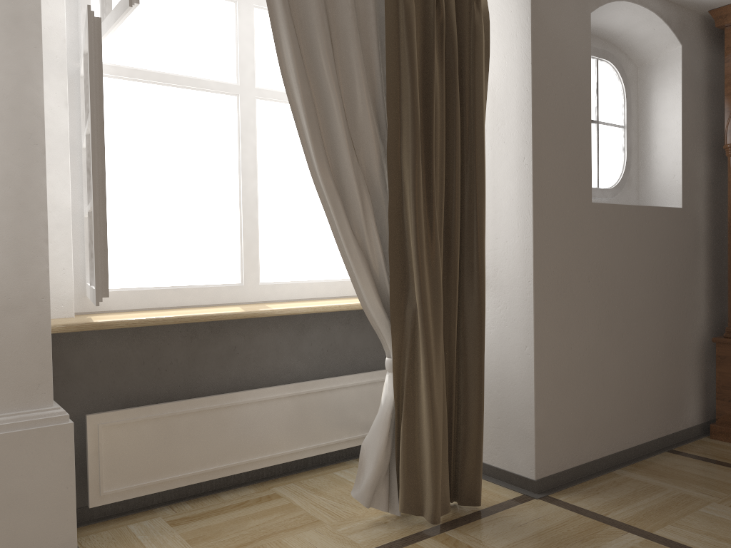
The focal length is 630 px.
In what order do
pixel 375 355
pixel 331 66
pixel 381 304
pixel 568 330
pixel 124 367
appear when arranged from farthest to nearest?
pixel 375 355 > pixel 568 330 > pixel 124 367 > pixel 381 304 > pixel 331 66

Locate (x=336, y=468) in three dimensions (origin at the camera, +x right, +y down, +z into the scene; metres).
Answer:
(-0.14, 0.93, 3.04)

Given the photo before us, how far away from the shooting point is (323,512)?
99.2 inches

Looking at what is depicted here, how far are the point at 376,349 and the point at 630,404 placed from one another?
1.28m

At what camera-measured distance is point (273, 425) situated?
282 cm

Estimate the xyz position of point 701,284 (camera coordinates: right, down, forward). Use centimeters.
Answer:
(185, 6, 348)

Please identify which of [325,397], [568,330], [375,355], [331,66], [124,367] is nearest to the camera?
[331,66]

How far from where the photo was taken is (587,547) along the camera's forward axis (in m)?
2.18

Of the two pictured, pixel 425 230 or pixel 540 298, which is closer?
pixel 425 230

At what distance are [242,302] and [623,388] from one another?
1870mm

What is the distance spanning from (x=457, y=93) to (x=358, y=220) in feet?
2.22

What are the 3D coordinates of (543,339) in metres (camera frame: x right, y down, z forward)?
(0.76, 0.28, 2.69)

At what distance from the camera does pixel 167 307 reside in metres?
2.77

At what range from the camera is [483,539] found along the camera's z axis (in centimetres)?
226

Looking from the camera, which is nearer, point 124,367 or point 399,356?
point 399,356

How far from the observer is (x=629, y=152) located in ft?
11.3

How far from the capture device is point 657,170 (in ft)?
11.3

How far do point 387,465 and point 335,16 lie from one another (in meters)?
1.68

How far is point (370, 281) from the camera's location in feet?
7.73

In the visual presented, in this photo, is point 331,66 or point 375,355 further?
point 375,355

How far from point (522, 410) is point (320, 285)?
3.80 ft

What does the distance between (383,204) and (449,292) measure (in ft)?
1.51

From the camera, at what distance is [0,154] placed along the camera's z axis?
1962 millimetres
